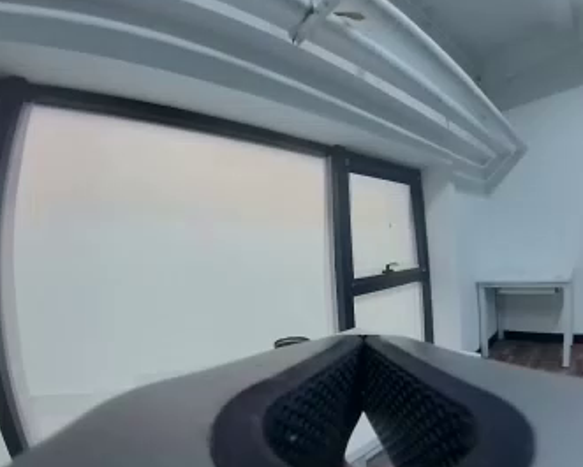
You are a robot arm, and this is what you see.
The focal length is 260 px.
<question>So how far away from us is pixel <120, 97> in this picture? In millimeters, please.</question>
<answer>Around 1047 mm.</answer>
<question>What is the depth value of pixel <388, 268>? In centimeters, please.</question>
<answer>Around 184.8 cm.</answer>
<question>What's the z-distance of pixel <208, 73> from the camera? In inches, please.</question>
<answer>Around 38.0 in.</answer>
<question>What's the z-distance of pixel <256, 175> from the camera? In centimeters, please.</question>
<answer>Around 142.4 cm.</answer>
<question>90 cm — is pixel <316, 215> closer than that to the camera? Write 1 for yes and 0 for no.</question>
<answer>0</answer>
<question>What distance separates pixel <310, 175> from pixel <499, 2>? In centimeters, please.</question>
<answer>Around 231.4 cm.</answer>
